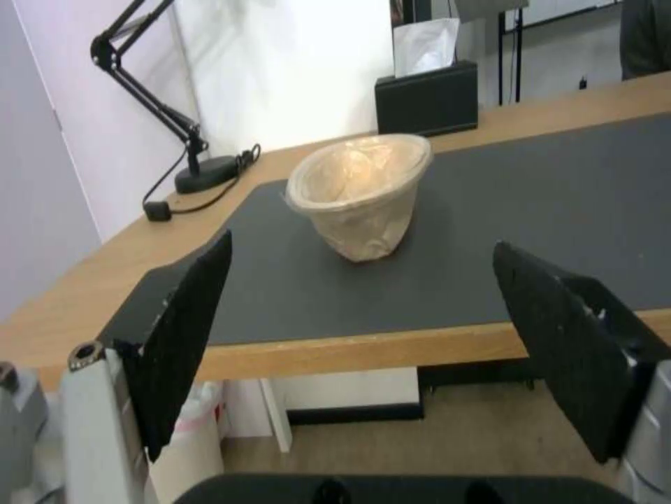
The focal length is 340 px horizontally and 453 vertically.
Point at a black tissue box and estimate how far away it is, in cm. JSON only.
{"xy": [427, 103], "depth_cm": 67.3}
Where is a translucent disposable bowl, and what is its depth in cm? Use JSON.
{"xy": [369, 222], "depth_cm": 30.6}
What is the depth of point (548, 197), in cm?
38.8
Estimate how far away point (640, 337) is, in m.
0.076
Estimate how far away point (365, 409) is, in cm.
122.7
